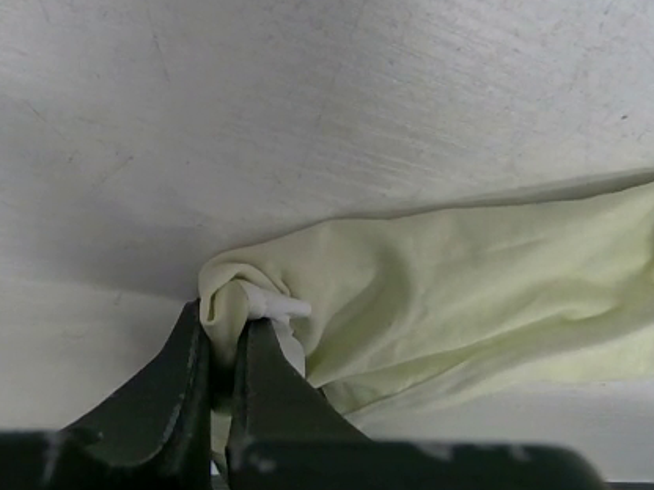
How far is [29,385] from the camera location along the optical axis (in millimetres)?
163

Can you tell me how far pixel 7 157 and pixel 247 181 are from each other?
0.046 meters

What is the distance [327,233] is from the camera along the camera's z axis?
14.2 centimetres

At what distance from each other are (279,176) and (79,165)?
0.039m

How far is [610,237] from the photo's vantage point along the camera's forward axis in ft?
0.528

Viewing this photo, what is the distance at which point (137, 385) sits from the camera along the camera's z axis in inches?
3.59

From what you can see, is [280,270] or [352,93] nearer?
[352,93]

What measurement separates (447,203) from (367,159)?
1.05 inches

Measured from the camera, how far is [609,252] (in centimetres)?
16.5

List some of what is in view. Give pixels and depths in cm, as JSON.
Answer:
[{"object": "underwear", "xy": [494, 285], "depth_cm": 16.1}]

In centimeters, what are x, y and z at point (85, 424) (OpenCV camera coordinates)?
(-3.1, 2.3, 7.5)

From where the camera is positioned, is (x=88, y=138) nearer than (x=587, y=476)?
No

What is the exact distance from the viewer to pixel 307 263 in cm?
14.4

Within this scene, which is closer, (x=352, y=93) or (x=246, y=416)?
(x=246, y=416)

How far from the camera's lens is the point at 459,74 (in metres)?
0.118

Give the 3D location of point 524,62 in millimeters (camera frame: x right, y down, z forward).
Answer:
(36, -34, 119)

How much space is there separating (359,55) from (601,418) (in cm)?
22.4

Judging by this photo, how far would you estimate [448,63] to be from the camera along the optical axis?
0.379 ft
